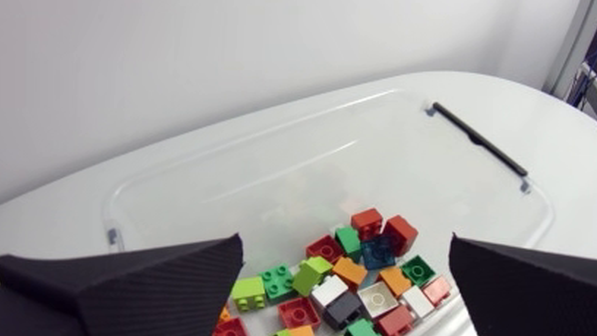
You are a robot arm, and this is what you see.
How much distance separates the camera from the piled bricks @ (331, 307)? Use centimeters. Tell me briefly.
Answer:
Looks like 29 centimeters.
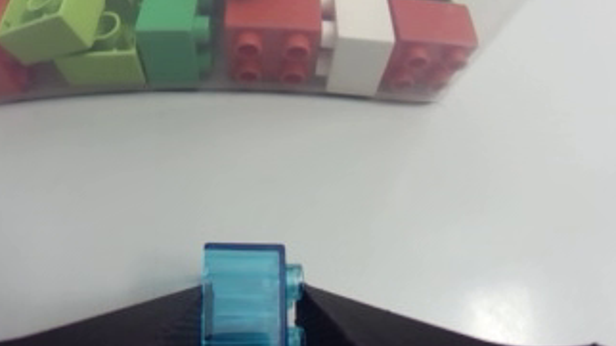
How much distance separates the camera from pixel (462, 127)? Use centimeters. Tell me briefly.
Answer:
Looks like 17 centimeters.
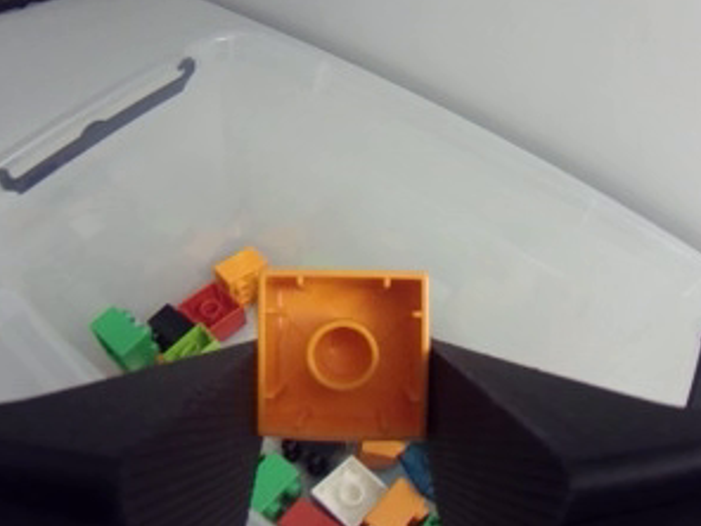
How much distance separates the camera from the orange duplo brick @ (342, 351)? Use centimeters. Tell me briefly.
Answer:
Looks like 10 centimeters.
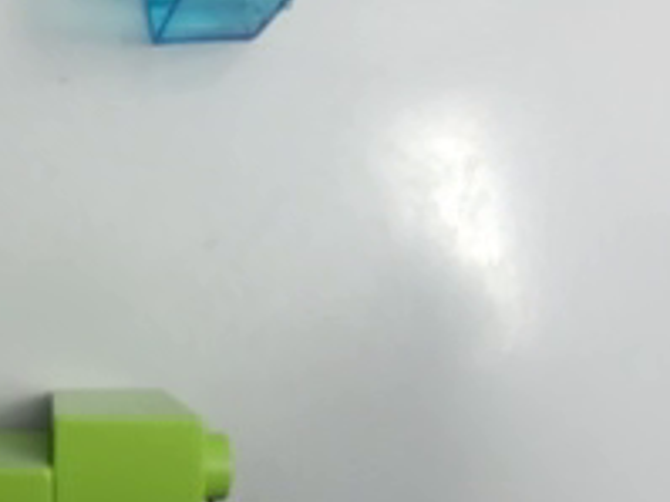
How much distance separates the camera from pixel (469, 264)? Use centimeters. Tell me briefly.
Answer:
Looks like 15 centimeters.
